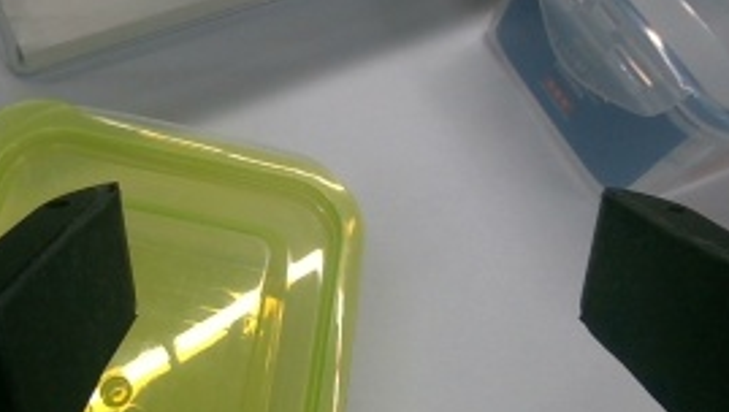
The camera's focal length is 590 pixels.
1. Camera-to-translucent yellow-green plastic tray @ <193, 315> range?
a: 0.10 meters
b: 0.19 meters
b
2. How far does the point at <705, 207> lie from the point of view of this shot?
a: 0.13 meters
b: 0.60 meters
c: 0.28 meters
c
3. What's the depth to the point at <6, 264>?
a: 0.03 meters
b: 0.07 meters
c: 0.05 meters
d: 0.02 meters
b
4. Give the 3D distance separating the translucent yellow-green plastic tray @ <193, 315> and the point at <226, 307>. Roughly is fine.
0.01 meters.
